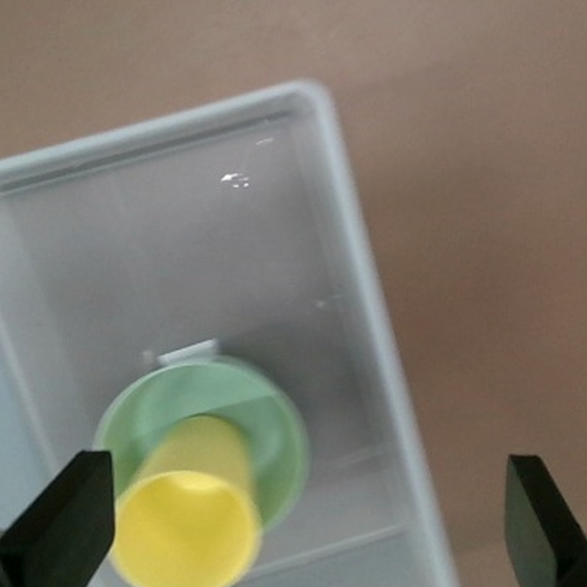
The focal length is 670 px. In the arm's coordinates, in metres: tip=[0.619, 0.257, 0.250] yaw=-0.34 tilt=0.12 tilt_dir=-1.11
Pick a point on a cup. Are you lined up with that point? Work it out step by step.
Cup: at (187, 532)
Where the gripper would land: (302, 242)
Offset right in the image ≈ -0.072 m
Offset up in the image ≈ -0.155 m
Image right, in the arm's axes = (cos(yaw), sin(yaw)) = (cos(-0.34), sin(-0.34)) = (0.943, -0.333)
Image up, in the arm's axes = (-sin(yaw), cos(yaw)) = (0.333, 0.943)
Move = offset right × image right + offset up × image up = -0.072 × (0.943, -0.333) + (-0.155) × (0.333, 0.943) = (-0.120, -0.122) m
New position = tip + move = (0.619, 0.257) + (-0.120, -0.122) = (0.499, 0.135) m
Length of the move = √((-0.120)² + (-0.122)²) = 0.171 m
Lined up (within 0.02 m)? 0.171 ≥ 0.02, so no
